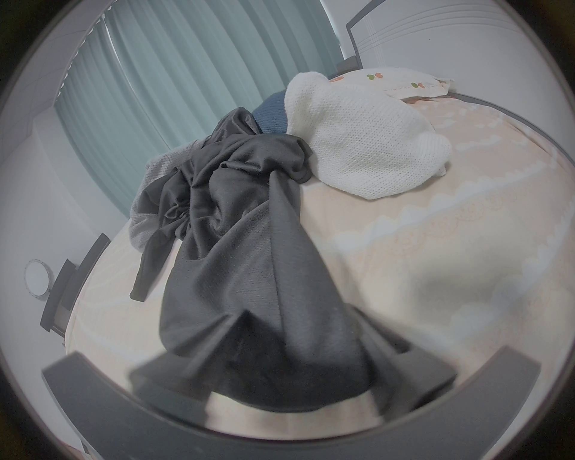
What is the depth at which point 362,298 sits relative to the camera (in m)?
0.068

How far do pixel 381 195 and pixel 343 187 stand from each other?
3.3cm

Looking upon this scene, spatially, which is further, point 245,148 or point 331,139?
point 245,148

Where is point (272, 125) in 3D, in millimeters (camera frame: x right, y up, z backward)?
(-20, 141, -184)

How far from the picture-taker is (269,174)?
0.145 meters

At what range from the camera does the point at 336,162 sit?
12.2 centimetres

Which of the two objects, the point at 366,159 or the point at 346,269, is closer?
the point at 346,269

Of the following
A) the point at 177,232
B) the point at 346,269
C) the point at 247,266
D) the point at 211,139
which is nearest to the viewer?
the point at 346,269

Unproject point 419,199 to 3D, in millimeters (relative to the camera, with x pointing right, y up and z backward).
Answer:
(96, 22, -90)

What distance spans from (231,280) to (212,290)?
0.048 feet

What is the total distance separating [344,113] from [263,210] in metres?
0.101

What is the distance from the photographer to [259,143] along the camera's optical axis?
14.4cm

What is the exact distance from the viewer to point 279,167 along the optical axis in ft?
0.453

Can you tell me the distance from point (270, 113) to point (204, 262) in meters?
0.202

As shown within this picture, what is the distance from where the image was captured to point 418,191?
0.310 ft

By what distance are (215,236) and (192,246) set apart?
23 mm

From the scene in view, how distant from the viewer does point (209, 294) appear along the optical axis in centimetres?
9.3

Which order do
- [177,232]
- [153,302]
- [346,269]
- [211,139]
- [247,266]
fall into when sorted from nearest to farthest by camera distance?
[346,269], [247,266], [153,302], [177,232], [211,139]

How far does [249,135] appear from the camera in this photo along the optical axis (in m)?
0.192

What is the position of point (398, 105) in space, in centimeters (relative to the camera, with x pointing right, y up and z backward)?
(9.2, 10.3, -8.8)

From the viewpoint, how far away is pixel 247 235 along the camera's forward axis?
0.117 meters

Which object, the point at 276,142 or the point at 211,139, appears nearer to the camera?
the point at 276,142

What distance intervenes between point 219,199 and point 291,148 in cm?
8.6
